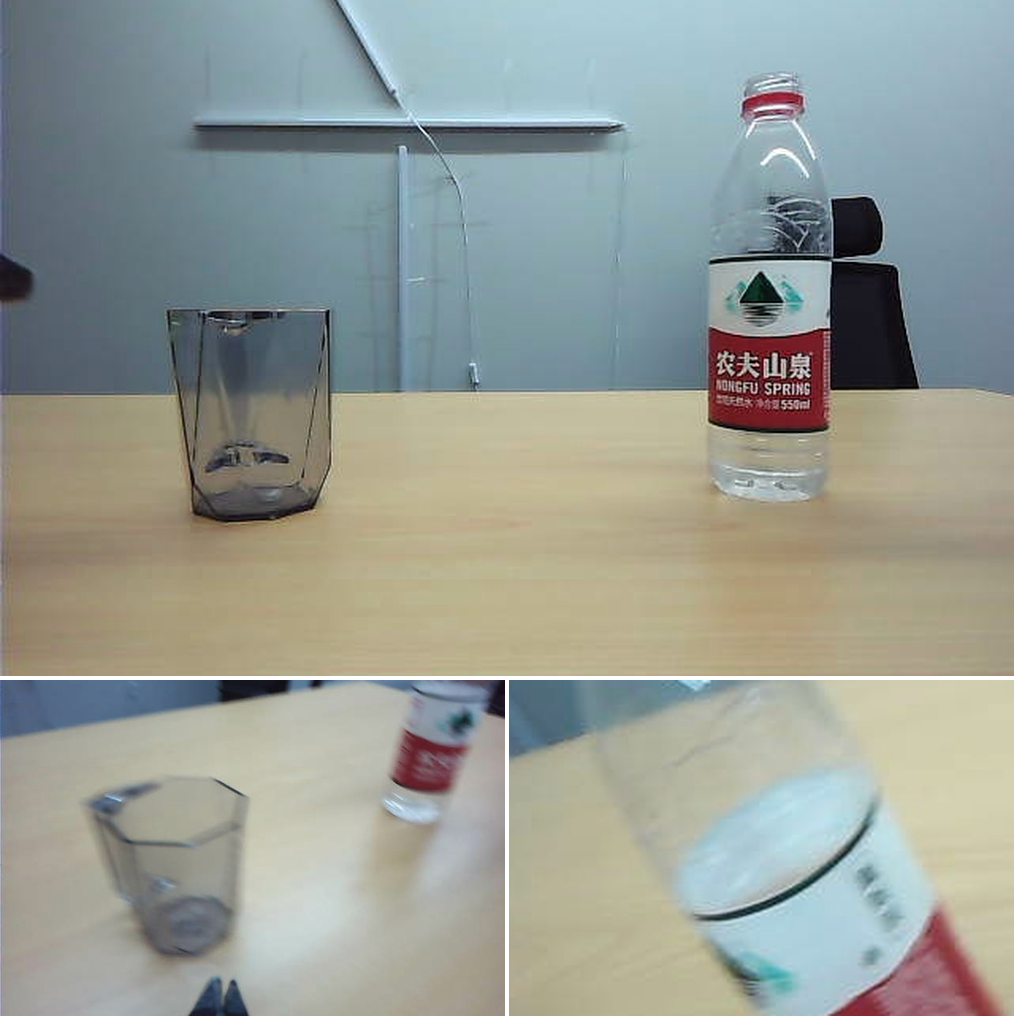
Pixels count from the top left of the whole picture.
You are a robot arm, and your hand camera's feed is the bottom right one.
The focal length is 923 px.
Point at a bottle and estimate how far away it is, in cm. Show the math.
Pixel: (817, 919)
Endpoints: (686, 913), (880, 794)
Size in the image = √((880 − 686)² + (913 − 794)²) = 228 px
Physical size ≈ 5.8 cm
Depth = focal length × physical size ÷ size in the image = 923 × 5.8 ÷ 228 = 23.5 cm
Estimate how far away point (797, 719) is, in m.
0.232
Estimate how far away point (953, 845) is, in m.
0.462
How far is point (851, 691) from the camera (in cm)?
72.7
